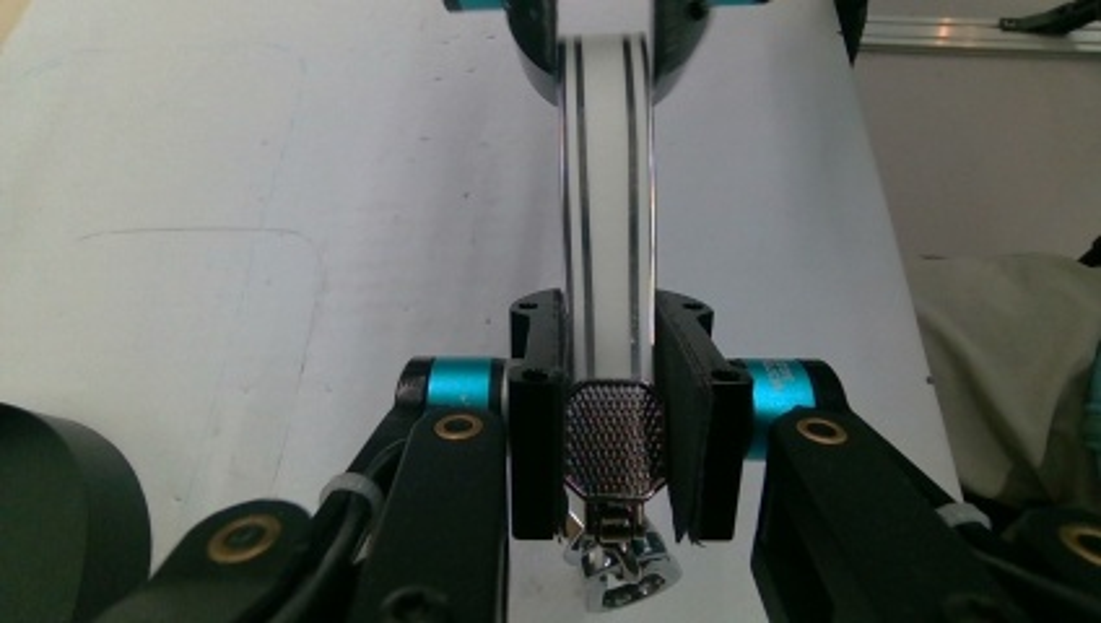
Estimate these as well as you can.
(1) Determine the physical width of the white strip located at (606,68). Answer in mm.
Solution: 14
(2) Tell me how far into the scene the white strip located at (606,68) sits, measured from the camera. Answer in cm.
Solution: 9.5
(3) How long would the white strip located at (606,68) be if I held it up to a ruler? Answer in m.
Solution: 0.058
